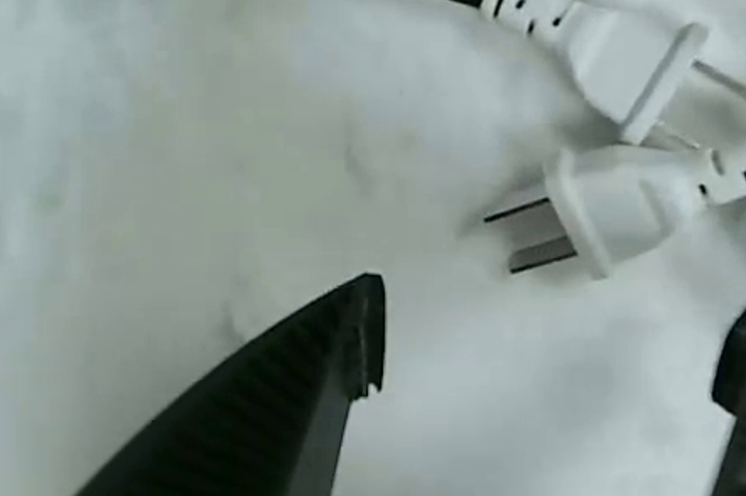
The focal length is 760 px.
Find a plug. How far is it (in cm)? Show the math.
Pixel: (618, 199)
Endpoints: (616, 145), (665, 239)
Apparent size = sqrt((665 - 616)**2 + (239 - 145)**2) = 106 px
True size ~ 1.9 cm
Distance from the camera = focal length * true size / apparent size = 760 * 1.9 / 106 = 13.6 cm
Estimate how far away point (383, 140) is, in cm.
15.5
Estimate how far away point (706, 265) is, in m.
0.145
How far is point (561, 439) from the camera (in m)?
0.154
